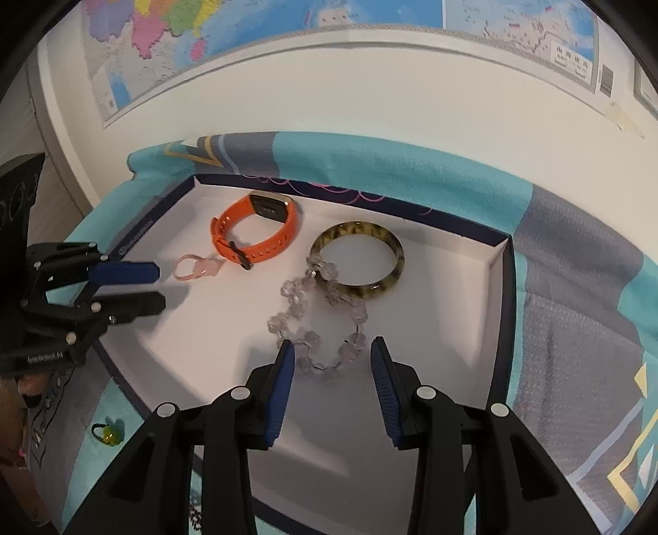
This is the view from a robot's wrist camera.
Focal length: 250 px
Of the spot at pixel x=124, y=256 and the spot at pixel x=538, y=201, the camera is farther from the spot at pixel x=124, y=256.
The distance between the lens and the spot at pixel x=308, y=114 is 212 millimetres.
The direct distance between the spot at pixel x=239, y=88 and the spot at pixel x=492, y=342 works out to 333 millimetres.
From the viewpoint of this photo, the spot at pixel x=517, y=332 is 123 millimetres away.
